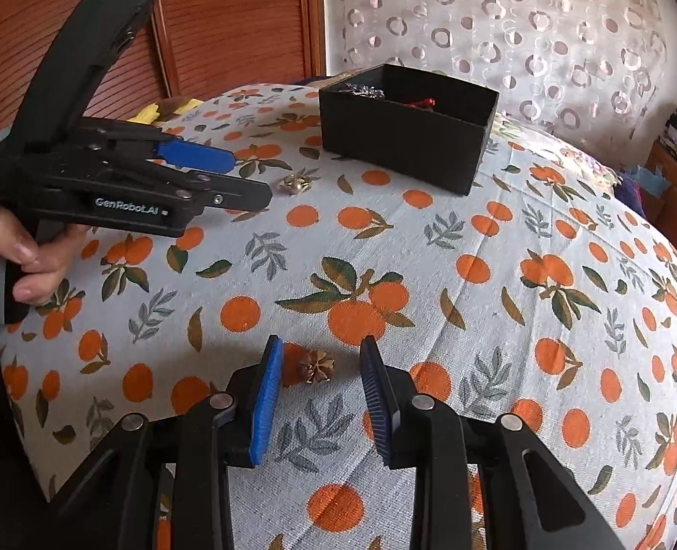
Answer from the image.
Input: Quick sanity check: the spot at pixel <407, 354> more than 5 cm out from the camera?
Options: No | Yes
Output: Yes
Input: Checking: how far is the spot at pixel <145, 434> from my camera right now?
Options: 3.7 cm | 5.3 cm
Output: 5.3 cm
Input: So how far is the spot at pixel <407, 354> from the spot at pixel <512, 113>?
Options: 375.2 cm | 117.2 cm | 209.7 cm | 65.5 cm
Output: 209.7 cm
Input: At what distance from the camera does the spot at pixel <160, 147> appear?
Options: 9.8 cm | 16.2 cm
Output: 16.2 cm
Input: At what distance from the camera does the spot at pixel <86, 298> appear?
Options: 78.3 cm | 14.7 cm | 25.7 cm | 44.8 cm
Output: 14.7 cm
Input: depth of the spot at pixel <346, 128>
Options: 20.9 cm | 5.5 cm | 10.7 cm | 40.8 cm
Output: 20.9 cm
